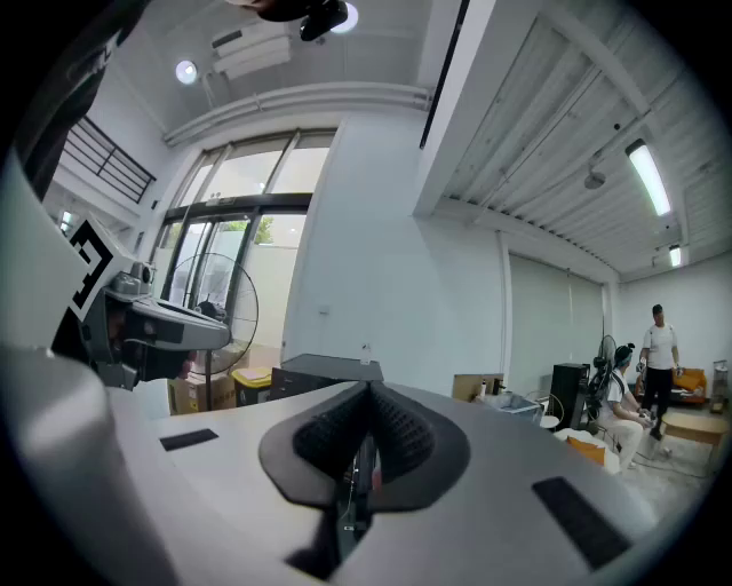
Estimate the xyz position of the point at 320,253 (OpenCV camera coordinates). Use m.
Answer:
(-0.508, -0.424, 1.786)

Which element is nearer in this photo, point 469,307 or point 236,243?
point 469,307

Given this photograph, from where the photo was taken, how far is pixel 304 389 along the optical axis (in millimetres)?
803

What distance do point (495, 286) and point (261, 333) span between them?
9.439ft

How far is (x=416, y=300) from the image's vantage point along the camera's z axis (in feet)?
5.612

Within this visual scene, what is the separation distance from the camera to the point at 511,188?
1.424 meters

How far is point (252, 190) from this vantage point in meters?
2.257

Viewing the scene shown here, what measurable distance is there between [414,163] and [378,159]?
524mm

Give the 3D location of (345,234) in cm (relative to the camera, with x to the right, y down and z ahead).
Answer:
(-24.6, -65.0, 183.5)

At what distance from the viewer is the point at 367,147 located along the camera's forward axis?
7.007 feet

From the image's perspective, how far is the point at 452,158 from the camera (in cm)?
110.3

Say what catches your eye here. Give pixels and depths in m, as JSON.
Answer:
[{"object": "machine", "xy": [327, 367], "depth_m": 0.985}]

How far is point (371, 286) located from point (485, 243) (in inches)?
60.76

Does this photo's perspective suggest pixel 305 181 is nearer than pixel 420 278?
No

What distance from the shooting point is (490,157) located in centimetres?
119.6

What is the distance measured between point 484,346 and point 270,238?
2.984m

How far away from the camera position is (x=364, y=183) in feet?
6.496

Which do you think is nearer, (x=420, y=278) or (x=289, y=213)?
(x=420, y=278)
